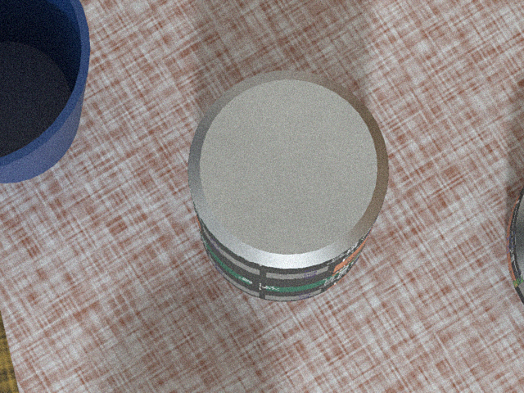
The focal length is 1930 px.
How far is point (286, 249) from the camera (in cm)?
62.6
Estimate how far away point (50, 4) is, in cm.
69.1
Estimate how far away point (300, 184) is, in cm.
63.0
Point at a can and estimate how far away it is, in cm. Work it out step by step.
Location: (286, 183)
Edges: (194, 206), (388, 163)
Size in the image = sqrt((388 - 194)^2 + (206 - 163)^2) = 199 px
Actual size: about 6.5 cm
Distance = focal length * actual size / size in the image = 1930 * 6.5 / 199 = 63.0 cm
